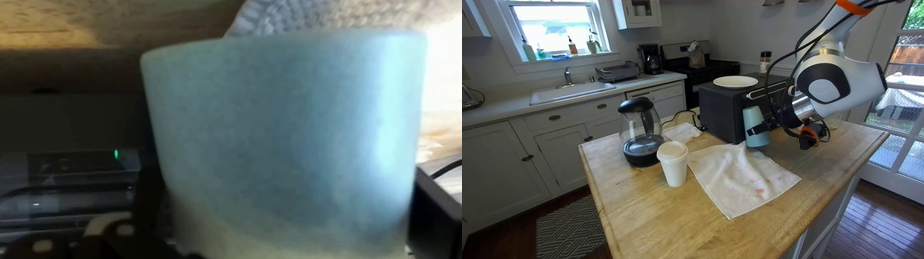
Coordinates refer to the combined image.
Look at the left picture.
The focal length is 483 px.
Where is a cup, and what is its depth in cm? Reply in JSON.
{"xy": [287, 129], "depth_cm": 11.1}
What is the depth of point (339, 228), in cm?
11.9
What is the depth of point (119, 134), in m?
0.207
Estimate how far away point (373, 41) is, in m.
0.109
